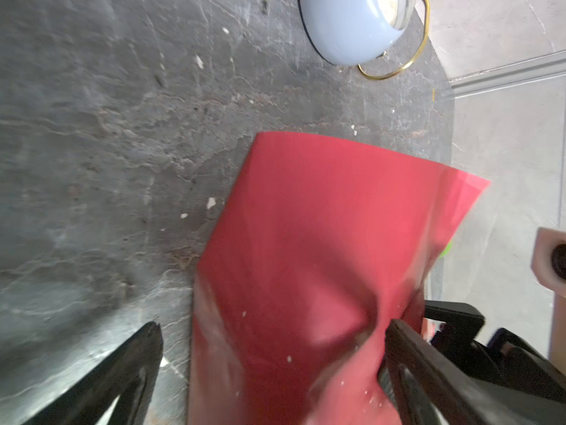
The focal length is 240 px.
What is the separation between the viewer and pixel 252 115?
0.147 metres

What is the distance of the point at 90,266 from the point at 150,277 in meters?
0.025

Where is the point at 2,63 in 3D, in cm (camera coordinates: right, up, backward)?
(-9.3, 4.6, -7.2)

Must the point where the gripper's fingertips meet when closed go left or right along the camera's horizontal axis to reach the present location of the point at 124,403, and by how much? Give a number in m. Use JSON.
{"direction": "left", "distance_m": 0.049}

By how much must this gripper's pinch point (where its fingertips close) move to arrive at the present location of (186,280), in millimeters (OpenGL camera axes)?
(-47, 13, -29)

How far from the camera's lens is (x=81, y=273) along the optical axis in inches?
3.65

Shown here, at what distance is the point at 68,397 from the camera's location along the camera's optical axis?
6.1 centimetres

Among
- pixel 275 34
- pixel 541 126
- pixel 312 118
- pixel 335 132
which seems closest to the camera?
pixel 275 34

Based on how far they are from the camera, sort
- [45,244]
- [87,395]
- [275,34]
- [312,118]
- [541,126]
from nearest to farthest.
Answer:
1. [87,395]
2. [45,244]
3. [275,34]
4. [312,118]
5. [541,126]

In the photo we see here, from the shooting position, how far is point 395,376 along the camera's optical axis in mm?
92

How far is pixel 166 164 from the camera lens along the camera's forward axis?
0.369 ft

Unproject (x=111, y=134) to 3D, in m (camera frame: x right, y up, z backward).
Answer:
(-0.072, 0.031, -0.095)

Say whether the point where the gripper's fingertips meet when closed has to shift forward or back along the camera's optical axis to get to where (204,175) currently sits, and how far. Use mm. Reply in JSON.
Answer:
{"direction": "forward", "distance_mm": 31}

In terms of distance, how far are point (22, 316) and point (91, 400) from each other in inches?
1.88

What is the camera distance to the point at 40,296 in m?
0.085

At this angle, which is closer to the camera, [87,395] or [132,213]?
[87,395]

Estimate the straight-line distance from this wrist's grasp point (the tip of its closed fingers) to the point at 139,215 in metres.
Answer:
0.077

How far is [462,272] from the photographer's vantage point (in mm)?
604

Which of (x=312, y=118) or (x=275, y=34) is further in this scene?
(x=312, y=118)

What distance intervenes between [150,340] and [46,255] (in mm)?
48

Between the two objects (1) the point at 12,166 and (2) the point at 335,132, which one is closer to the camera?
(1) the point at 12,166

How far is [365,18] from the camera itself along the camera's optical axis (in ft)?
0.512

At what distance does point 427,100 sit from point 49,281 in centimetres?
51.5

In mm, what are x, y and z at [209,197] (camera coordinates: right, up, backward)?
(-41, 8, -130)

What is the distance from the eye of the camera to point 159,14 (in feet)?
0.340

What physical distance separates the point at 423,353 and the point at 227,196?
110 millimetres

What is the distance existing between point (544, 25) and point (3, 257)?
71.9 cm
